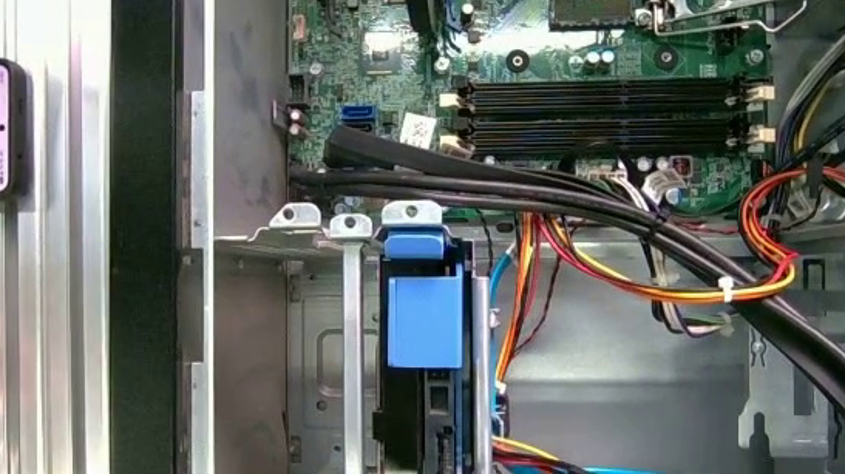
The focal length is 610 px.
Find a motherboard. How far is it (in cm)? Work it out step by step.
Location: (465, 27)
Endpoints: (291, 56), (766, 56)
Size in the image = 766 - 291 = 475 px
True size ≈ 24.2 cm
Distance from the camera = focal length × true size / size in the image = 610 × 24.2 / 475 = 31.1 cm
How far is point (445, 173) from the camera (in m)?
0.247
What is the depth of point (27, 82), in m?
0.350
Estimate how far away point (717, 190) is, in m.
0.305
